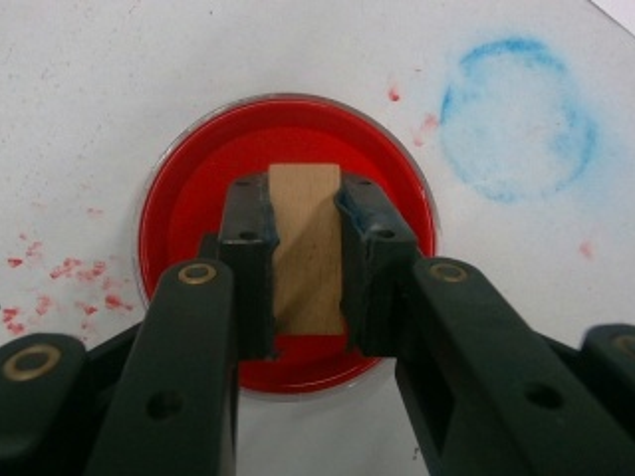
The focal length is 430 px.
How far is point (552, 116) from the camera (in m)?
0.126
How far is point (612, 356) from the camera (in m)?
0.062
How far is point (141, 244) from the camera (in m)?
0.109
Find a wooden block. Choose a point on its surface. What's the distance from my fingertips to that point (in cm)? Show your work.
Where the fingertips would meet: at (297, 219), depth ≈ 10.8 cm
Wooden block: at (302, 183), depth ≈ 9.8 cm
Ahead = object depth - fingertip depth = 9.8 - 10.8 = -1.0 cm
Right of the fingertips ≈ 0.1 cm
Down from the fingertips ≈ -0.8 cm
Total distance = √(ahead² + right² + down²) = √((-1.0)² + 0.1² + (-0.8)²) = 1.3 cm
